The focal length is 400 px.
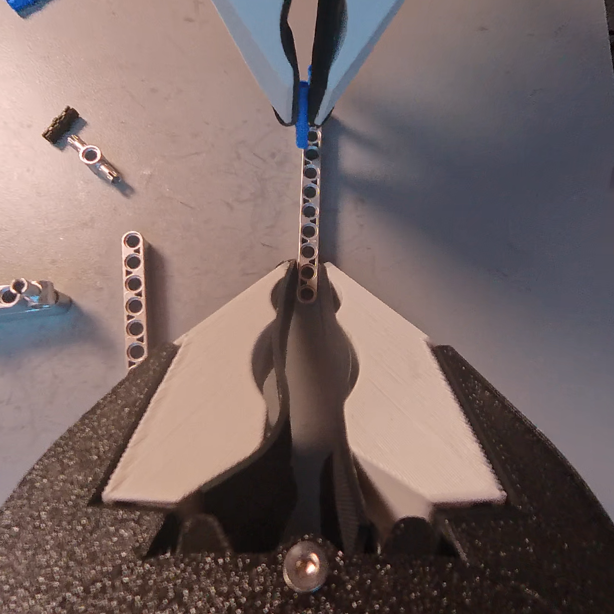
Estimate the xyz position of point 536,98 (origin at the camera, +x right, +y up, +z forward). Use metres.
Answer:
(0.103, 0.093, 0.178)

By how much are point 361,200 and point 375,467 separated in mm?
119

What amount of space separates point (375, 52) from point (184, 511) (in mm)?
192

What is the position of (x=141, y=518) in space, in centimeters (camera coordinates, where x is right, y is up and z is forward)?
(-2.5, -3.2, 6.1)

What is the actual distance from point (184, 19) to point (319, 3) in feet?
0.296

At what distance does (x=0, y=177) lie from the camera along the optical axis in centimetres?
15.7

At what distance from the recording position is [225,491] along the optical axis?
0.216 feet

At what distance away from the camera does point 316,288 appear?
151 millimetres

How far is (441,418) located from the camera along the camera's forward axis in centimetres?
7.7

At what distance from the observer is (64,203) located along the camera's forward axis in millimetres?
156

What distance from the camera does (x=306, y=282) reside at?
0.498ft

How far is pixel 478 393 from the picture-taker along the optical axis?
0.083 m

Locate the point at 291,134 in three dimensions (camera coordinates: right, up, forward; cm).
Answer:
(-0.6, 7.2, 16.8)

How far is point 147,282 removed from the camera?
15.1 centimetres

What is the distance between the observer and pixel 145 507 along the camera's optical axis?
2.49 inches
